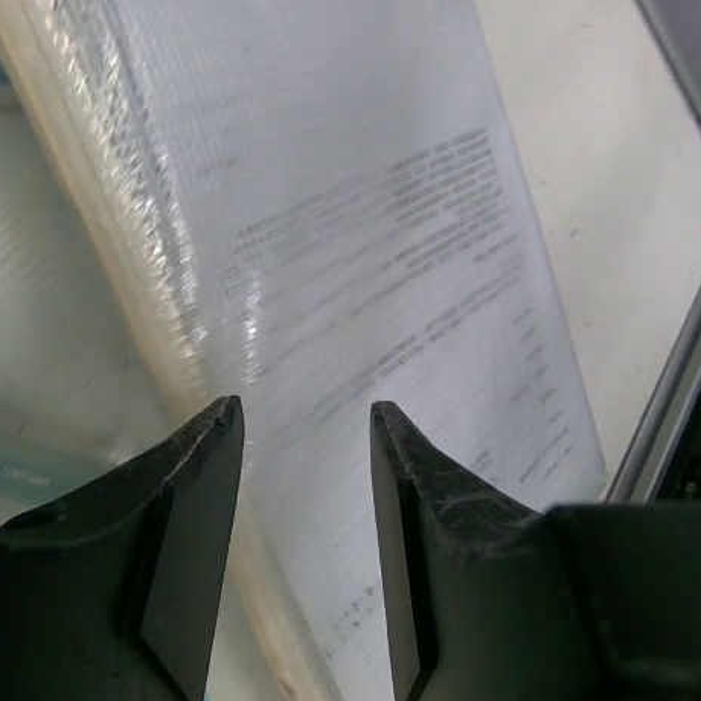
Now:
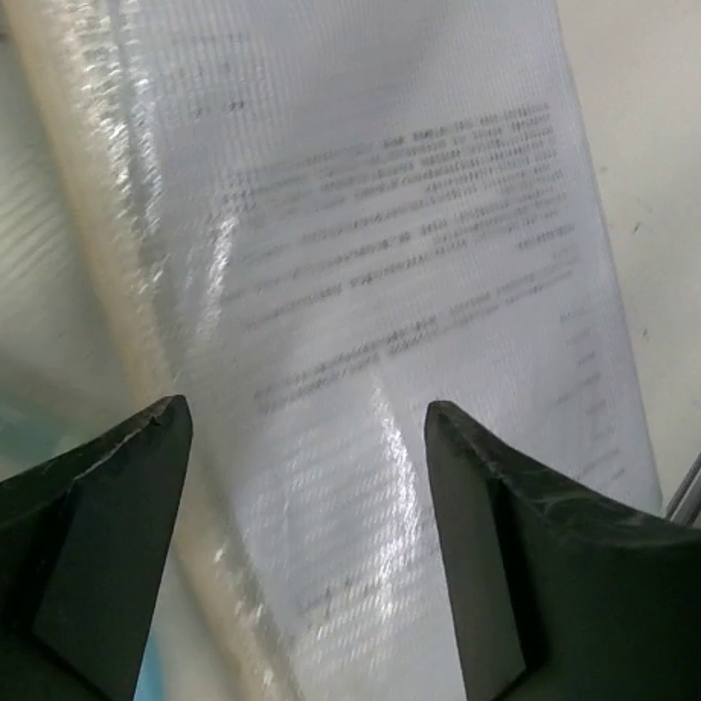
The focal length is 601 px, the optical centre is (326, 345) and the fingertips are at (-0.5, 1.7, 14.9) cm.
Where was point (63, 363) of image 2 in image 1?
[90, 411]
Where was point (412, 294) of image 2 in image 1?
[394, 317]
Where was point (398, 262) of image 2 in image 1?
[381, 290]
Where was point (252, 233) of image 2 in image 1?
[263, 279]
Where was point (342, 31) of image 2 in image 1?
[319, 82]
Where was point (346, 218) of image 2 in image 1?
[337, 255]
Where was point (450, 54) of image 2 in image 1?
[406, 91]
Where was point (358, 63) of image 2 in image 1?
[335, 109]
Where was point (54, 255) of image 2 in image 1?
[75, 311]
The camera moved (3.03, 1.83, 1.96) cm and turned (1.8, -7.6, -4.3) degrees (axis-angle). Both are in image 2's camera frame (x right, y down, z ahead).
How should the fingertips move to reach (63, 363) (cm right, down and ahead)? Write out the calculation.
Same point in image 1: (90, 411)
Lens distortion: small
Corrected for the turn = (90, 411) rotated by (-1.8, 7.6, 4.3) degrees = (173, 413)
Disparity in x = 173 - 63 = 110 px
Pixels from centre = 173 - 326 = -153 px
Depth = (focal length * move right - pixels from centre * move ahead) / disparity = (601 * 3.03 - (-153) * 1.96) / 110 = (1821.03 - (-299.88)) / 110 = 2120.91 / 110 = 19.3 cm
Right of the camera = (x - centre x) * depth / focal length = (63 - 326) * 19.3 / 601 = -8.4 cm
Down from the camera = (y - centre y) * depth / focal length = (363 - 345) * 19.3 / 601 = 0.6 cm
Offset = (right, down, depth) - fingertips = (-8.4, 0.6, 19.3) - (-0.5, 1.7, 14.9) = (-7.9, -1.1, 4.4) cm
Would the fingertips close on that exact spot? no
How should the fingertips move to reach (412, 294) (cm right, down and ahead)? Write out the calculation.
Same point in image 1: (394, 317)
Lens distortion: small
Corrected for the turn = (394, 317) rotated by (-1.8, 7.6, 4.3) degrees = (478, 344)
Disparity in x = 478 - 412 = 66 px
Pixels from centre = 478 - 326 = 152 px
Depth = (focal length * move right - pixels from centre * move ahead) / disparity = (601 * 3.03 - 152 * 1.96) / 66 = (1821.03 - 297.92) / 66 = 1523.11 / 66 = 23.1 cm
Right of the camera = (x - centre x) * depth / focal length = (412 - 326) * 23.1 / 601 = 3.3 cm
Down from the camera = (y - centre y) * depth / focal length = (294 - 345) * 23.1 / 601 = -2.0 cm
Offset = (right, down, depth) - fingertips = (3.3, -2.0, 23.1) - (-0.5, 1.7, 14.9) = (3.8, -3.7, 8.2) cm
Would the fingertips close on that exact spot? no
